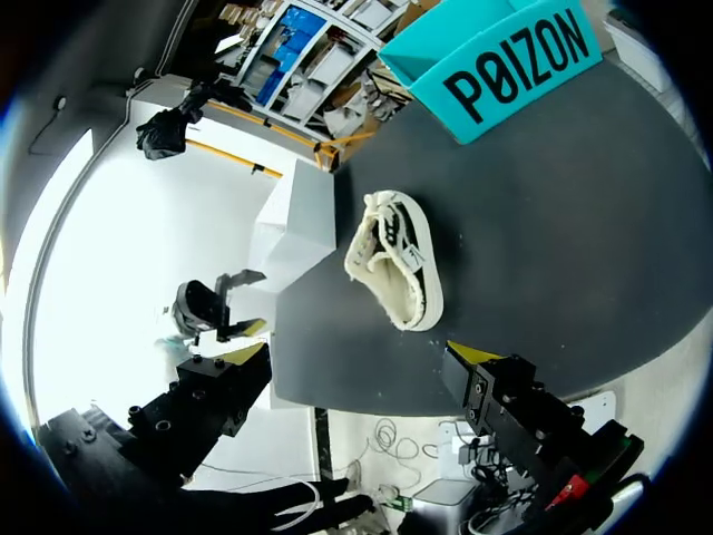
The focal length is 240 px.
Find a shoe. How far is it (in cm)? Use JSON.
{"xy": [394, 240], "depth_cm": 32.6}
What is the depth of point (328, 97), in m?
2.17
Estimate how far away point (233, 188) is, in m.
1.69
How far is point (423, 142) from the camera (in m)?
0.43
